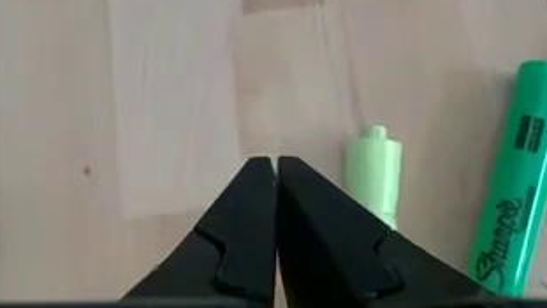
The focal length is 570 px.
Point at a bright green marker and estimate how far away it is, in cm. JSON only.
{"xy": [373, 161], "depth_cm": 17.9}
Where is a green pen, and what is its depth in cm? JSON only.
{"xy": [521, 183], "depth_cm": 17.5}
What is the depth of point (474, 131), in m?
0.196
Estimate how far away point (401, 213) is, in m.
0.189
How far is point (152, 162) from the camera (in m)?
0.198
